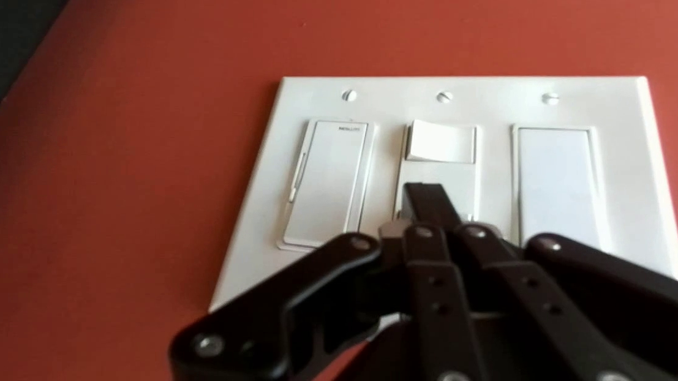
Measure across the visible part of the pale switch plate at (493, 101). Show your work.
Actual size ≈ 16.3 cm
Edges: (245, 194), (665, 167)
Size in the image = sqrt((665 - 245)^2 + (194 - 167)^2) = 421 px
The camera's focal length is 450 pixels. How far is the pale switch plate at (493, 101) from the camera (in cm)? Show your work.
Distance = focal length * actual size / size in the image = 450 * 16.3 / 421 = 17.4 cm
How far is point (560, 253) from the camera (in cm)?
11.5
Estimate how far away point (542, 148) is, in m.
0.172
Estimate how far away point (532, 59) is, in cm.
20.7
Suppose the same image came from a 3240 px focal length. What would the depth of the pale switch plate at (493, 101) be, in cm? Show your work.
Distance = focal length * actual size / size in the image = 3240 * 16.3 / 421 = 125.4 cm
